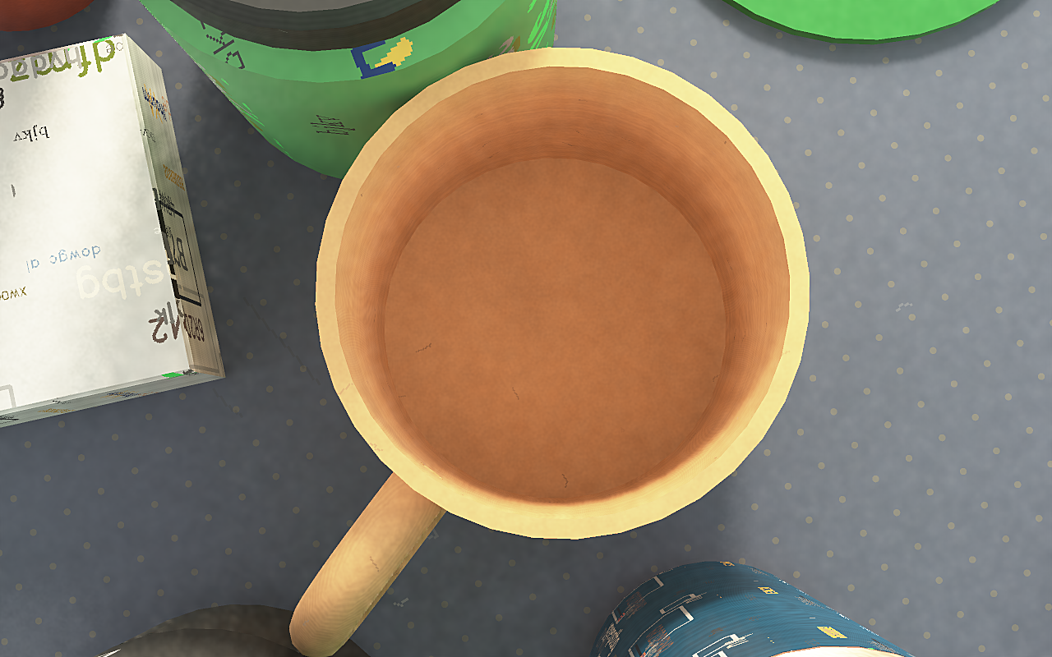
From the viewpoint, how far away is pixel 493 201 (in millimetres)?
314

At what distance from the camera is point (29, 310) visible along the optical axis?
11.31 inches

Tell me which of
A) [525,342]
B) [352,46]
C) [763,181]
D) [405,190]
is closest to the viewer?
[352,46]

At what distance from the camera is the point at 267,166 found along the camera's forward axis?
319 mm

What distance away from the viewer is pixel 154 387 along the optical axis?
0.986 ft

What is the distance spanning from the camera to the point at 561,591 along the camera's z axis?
0.313m

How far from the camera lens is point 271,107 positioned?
0.250 metres

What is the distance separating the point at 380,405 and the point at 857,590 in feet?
0.377

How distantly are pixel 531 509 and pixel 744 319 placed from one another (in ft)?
0.193

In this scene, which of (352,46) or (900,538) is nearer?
(352,46)

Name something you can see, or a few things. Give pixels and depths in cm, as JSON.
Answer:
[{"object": "mug", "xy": [550, 310], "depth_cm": 31.3}]

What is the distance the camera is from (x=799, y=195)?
0.318 meters

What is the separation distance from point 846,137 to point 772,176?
0.296ft

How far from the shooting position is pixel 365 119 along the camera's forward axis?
0.820ft

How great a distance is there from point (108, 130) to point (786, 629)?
163 millimetres

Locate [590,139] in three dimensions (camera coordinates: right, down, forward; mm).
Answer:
(12, -36, 291)

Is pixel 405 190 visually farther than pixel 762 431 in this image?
Yes

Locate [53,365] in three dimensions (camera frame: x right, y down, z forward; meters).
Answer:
(-0.089, 0.007, 0.287)
